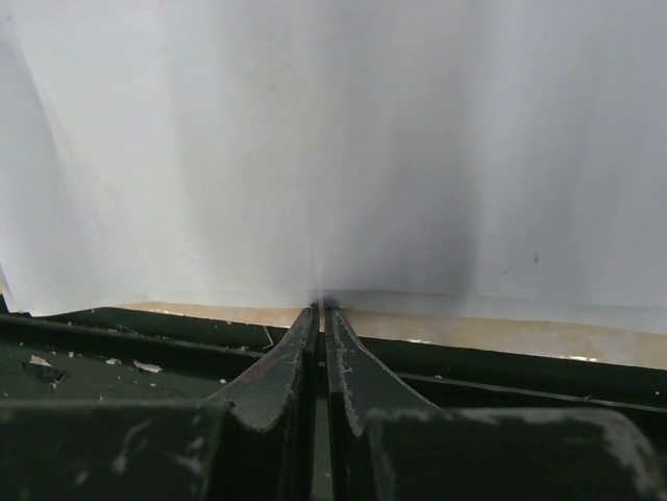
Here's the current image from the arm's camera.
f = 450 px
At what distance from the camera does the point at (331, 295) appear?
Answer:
14.9 centimeters
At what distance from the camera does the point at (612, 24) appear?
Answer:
9.7 centimeters
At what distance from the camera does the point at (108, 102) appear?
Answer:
14.1 centimeters
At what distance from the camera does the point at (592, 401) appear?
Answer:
13.5 centimeters
